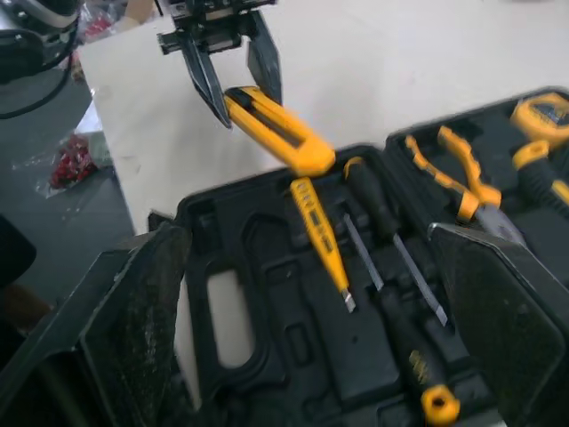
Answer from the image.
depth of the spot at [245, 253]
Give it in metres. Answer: The depth is 0.270 metres.
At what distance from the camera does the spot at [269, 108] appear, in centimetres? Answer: The camera is 26.2 centimetres from the spot at [269, 108].
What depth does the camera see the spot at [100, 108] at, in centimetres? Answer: I'd say 45.4 centimetres.
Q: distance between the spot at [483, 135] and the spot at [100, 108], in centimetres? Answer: roughly 44.8 centimetres
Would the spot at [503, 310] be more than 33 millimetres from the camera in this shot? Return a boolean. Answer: True
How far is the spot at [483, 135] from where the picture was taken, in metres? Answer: It's 0.302 metres away.
